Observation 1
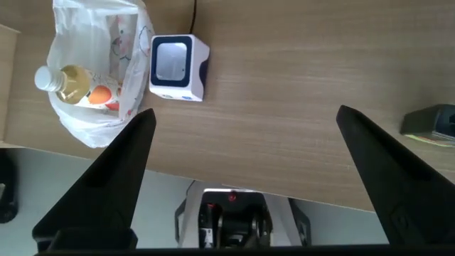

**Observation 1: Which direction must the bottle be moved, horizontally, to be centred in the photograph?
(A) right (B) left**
(A) right

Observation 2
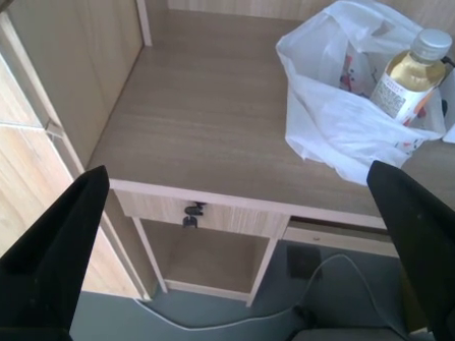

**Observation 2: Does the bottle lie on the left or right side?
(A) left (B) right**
(B) right

